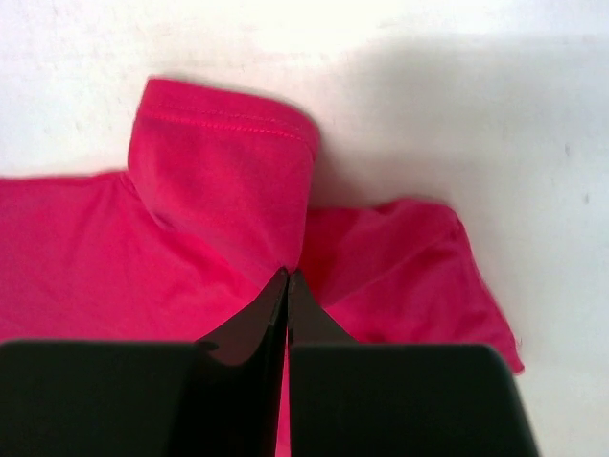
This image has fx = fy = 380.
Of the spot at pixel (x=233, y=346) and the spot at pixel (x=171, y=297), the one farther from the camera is the spot at pixel (x=171, y=297).
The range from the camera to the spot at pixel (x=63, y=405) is three centimetres.
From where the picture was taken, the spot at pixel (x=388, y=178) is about twenty centimetres away.
